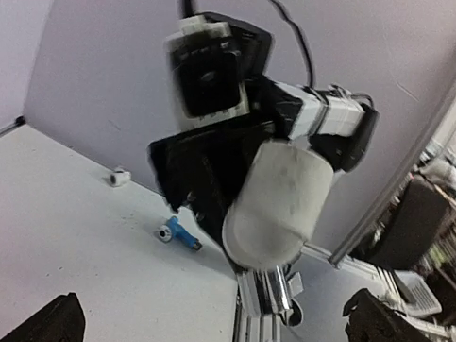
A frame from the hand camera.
Input: Hey, is the hand aimed at the stubby white cylinder fitting seen at x=274, y=243 to within about 2 centimeters? Write 1 for yes and 0 for no.
Output: 0
Input: How far to go forward till I'm level with the stubby white cylinder fitting seen at x=274, y=243? Give it in cm. No need to be exact.
Output: 5
